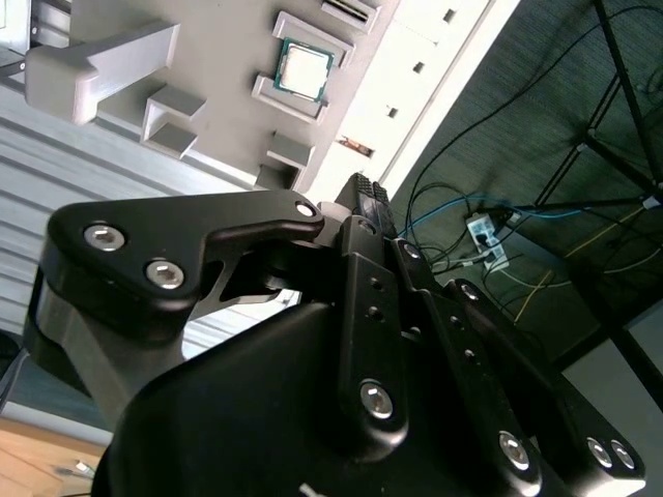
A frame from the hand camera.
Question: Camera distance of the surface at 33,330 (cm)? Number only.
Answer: 8.5

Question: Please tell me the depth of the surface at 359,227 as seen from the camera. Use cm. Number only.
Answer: 12.4

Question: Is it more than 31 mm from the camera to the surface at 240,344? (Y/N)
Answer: Y.

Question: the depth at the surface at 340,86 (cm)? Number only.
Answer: 32.1

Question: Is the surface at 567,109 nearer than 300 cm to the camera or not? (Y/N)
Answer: Y.

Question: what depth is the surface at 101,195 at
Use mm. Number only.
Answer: 399

